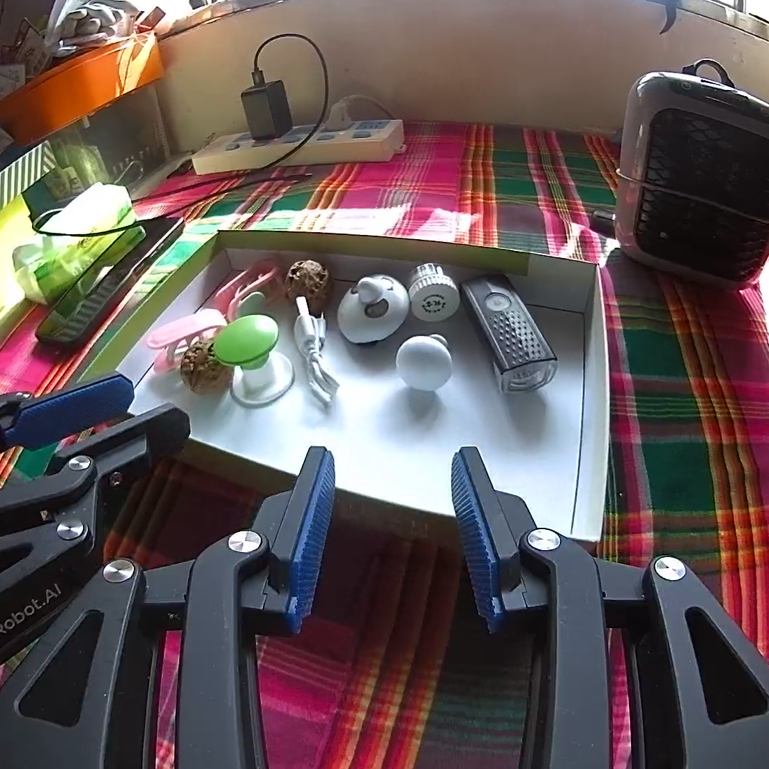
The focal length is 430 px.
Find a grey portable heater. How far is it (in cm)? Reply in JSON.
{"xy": [707, 155], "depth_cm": 17.3}
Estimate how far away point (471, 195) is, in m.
0.33
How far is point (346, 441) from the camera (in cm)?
18.5
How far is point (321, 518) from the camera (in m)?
0.10
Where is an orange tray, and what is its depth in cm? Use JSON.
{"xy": [68, 93], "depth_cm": 32.4}
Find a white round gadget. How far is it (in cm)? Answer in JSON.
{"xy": [432, 291], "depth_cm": 21.3}
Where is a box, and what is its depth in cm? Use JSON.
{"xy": [393, 438], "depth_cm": 18.4}
